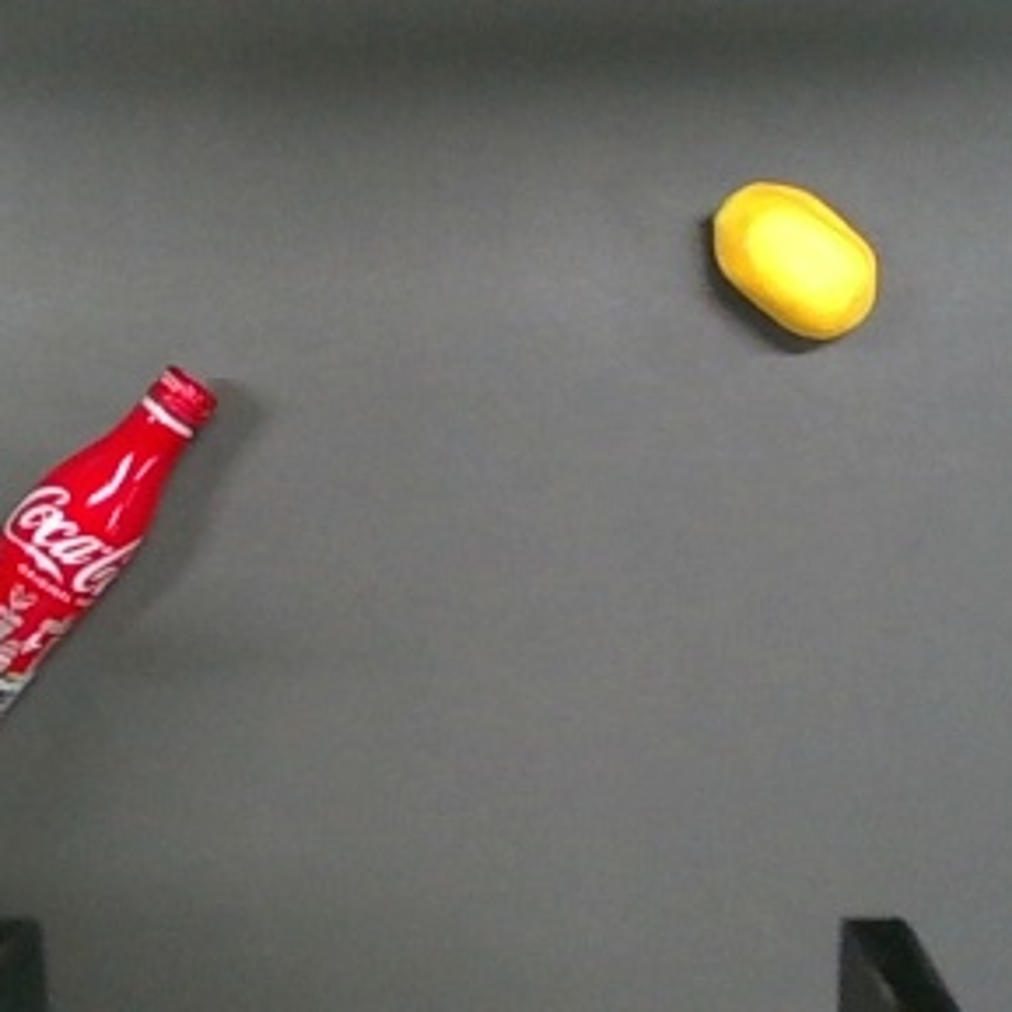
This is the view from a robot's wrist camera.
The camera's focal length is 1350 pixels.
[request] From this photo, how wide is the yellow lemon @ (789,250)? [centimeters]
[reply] 5.3 cm.
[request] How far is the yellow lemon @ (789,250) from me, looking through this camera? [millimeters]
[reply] 600 mm.
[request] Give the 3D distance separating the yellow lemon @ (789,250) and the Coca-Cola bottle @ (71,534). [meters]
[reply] 0.341 m.
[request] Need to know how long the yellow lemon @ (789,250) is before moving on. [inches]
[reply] 3.1 in.
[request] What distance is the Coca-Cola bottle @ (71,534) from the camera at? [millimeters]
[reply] 593 mm.
